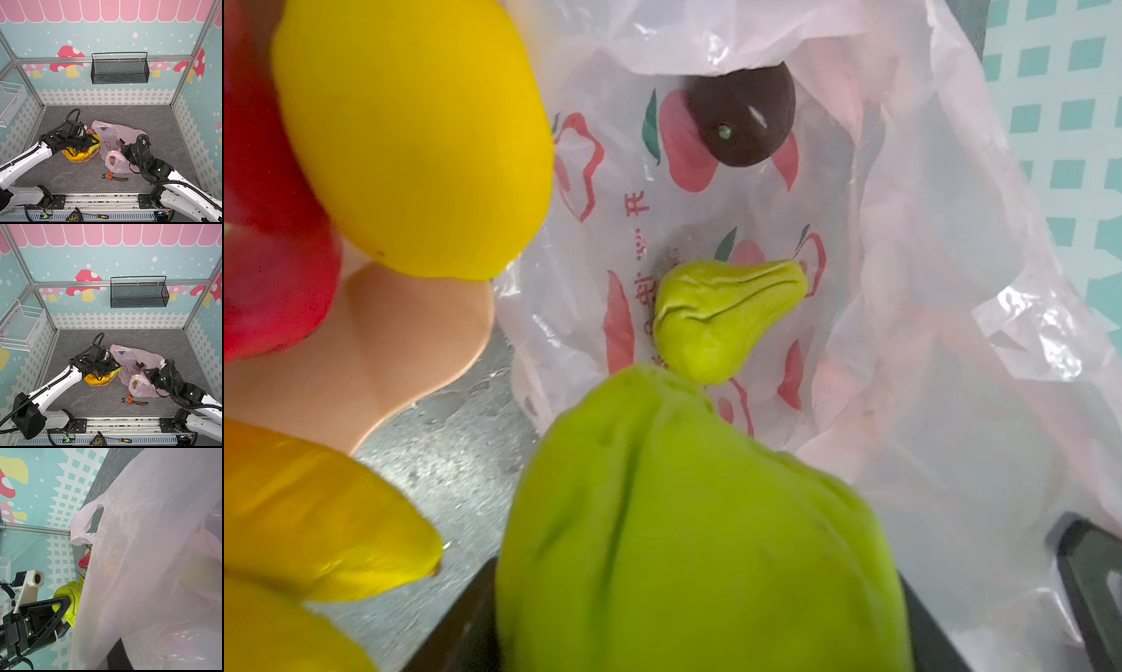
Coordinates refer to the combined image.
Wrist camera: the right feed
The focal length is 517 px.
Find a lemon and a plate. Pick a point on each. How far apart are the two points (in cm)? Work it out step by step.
Lemon: at (413, 118), depth ≈ 12.2 cm
Plate: at (413, 341), depth ≈ 18.0 cm
Offset across the image ≈ 6.3 cm
Depth offset = 18.0 − 12.2 = 5.8 cm
Straight-line distance = √(offset across the image² + depth offset²) = √(6.3² + 5.8²) = 8.6 cm
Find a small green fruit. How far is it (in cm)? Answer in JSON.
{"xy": [720, 316], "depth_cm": 29.3}
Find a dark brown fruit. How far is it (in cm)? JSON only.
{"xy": [742, 115], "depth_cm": 29.4}
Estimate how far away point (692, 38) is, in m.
0.158
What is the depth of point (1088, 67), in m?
0.563
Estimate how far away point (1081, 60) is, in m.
0.567
